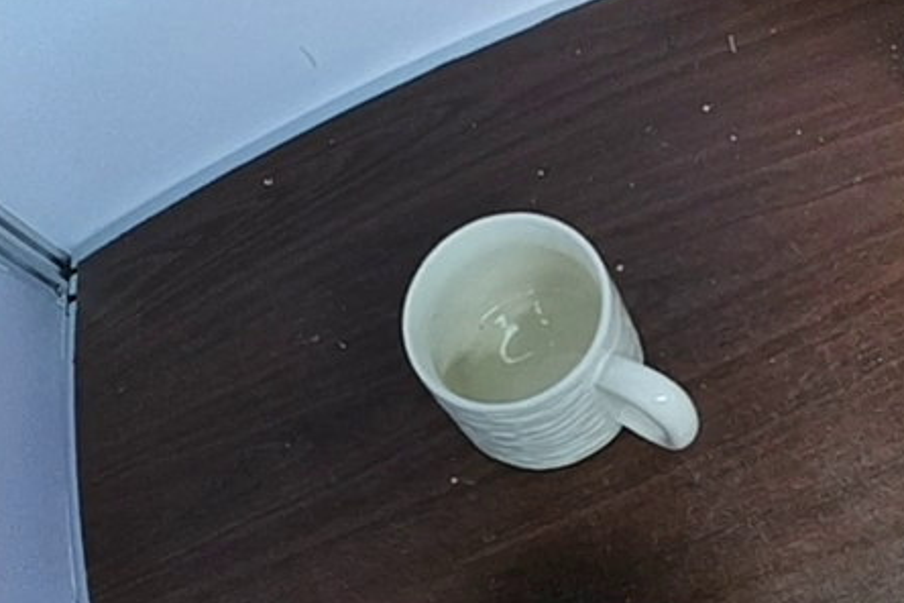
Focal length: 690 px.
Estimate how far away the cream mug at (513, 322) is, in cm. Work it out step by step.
Real span ≈ 12.1 cm
Endpoints: (456, 233), (595, 451)
Span in pixels = √((595 - 456)² + (451 - 233)²) = 259 px
Distance = focal length × real span / span in pixels = 690 × 12.1 / 259 = 32.2 cm
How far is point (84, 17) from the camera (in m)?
0.366
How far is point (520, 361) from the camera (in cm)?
34.9
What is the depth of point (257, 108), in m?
0.491
